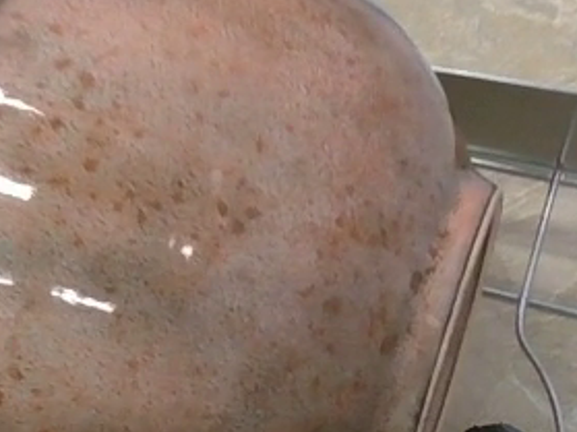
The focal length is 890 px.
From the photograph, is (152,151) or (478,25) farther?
(478,25)

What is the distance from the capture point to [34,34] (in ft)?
0.36

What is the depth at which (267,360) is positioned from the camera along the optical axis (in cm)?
10.5

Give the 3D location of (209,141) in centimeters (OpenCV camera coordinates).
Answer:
(-1.0, -0.9, 10.7)

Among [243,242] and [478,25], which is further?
[478,25]

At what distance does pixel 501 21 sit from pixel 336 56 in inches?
8.52

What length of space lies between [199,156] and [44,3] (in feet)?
0.10

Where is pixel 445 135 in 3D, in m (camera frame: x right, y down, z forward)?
(0.023, -0.011, 0.132)

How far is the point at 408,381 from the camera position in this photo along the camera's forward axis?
115 mm

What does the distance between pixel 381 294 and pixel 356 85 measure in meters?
0.03

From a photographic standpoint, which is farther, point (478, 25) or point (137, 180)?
point (478, 25)

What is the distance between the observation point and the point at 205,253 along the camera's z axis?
0.342 feet

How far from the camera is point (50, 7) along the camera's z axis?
0.11 metres

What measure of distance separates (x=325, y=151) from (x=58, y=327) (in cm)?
3.9

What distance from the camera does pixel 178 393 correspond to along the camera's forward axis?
0.10 metres

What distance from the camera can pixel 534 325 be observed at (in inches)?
9.96

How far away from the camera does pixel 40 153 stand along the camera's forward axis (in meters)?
0.10

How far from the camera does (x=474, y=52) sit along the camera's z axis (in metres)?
0.32

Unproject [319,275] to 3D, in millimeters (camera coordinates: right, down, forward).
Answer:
(4, 7, 108)

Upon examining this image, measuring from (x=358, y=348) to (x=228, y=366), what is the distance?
17 millimetres
